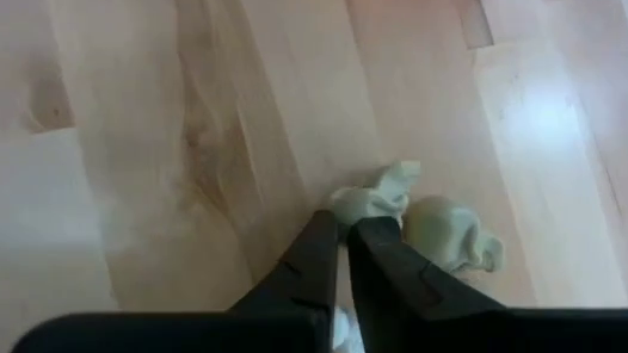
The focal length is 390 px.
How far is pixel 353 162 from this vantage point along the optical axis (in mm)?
128

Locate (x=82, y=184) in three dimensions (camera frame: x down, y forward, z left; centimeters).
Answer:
(0.2, 10.5, 6.3)

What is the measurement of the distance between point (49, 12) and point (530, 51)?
0.167 metres

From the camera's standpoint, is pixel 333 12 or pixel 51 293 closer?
pixel 51 293

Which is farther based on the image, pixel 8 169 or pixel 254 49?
pixel 254 49

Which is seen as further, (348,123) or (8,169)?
(348,123)

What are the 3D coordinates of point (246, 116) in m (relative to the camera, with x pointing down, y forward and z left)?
(-0.019, 0.120, 0.021)

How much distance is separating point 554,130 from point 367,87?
8.1 centimetres

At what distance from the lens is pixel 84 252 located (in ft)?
0.339

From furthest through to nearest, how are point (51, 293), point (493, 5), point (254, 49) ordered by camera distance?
point (493, 5)
point (254, 49)
point (51, 293)

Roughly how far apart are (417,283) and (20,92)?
0.110 meters

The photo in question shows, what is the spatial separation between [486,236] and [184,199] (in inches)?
3.60

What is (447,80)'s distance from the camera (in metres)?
0.142

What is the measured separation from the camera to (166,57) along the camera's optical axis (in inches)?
4.51

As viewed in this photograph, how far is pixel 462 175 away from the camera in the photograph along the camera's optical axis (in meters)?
0.139

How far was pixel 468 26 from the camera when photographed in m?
0.147

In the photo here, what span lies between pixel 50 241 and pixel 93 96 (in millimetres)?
41

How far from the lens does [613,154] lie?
6.34 inches

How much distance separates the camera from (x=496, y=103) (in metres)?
0.147

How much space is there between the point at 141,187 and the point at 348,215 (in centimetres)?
5.8

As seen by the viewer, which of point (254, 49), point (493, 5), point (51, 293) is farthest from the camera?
point (493, 5)

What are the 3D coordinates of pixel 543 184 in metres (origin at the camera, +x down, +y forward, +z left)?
(0.003, 0.149, -0.088)

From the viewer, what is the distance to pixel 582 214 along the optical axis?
0.502 feet
